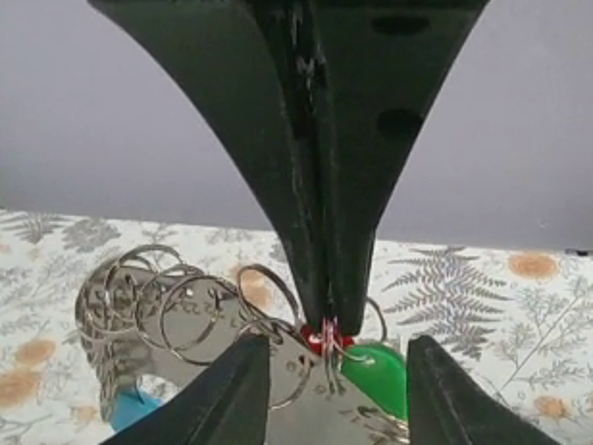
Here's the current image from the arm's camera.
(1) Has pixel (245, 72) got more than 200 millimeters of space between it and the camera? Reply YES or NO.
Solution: NO
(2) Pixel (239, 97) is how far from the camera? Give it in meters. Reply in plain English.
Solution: In camera coordinates, pixel (239, 97) has a depth of 0.123 meters.
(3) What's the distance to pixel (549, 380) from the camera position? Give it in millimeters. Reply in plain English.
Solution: Seen from the camera, pixel (549, 380) lies at a depth of 488 millimeters.
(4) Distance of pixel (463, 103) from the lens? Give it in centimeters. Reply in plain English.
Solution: Measured from the camera, pixel (463, 103) is 67.3 centimeters away.
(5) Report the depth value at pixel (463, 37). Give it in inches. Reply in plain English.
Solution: The camera sees pixel (463, 37) at a depth of 3.9 inches.
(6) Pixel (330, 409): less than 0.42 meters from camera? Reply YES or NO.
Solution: YES
